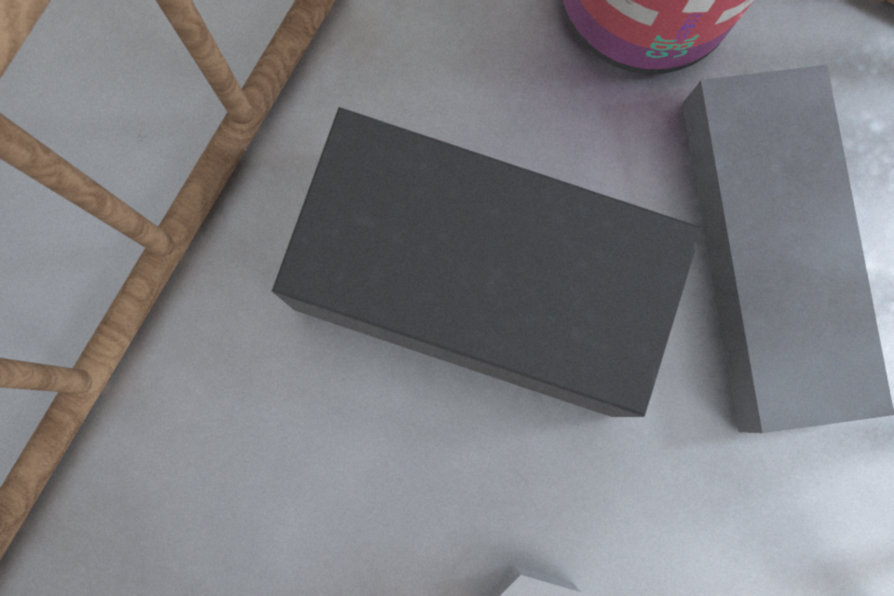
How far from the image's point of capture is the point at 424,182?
0.257m

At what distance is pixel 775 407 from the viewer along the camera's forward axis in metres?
0.277

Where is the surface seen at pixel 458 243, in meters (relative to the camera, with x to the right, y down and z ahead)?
(0.003, -0.015, 0.255)

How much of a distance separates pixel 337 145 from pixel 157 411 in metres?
0.104

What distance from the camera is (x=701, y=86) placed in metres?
0.289

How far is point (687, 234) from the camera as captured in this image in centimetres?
25.7

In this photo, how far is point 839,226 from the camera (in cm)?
28.4

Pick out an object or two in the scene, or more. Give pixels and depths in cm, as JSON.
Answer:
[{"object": "block", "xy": [785, 251], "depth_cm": 28.3}]

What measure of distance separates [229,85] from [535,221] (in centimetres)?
9.4

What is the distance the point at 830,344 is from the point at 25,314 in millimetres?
249

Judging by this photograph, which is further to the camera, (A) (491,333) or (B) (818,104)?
(B) (818,104)

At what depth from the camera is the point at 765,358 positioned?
0.278 metres

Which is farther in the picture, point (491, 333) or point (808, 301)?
point (808, 301)

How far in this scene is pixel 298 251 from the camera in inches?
10.00

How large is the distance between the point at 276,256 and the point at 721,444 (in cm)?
15.4

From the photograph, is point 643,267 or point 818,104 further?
point 818,104

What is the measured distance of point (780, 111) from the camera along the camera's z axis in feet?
0.946

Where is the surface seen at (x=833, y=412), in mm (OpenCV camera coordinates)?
(114, 34, 277)
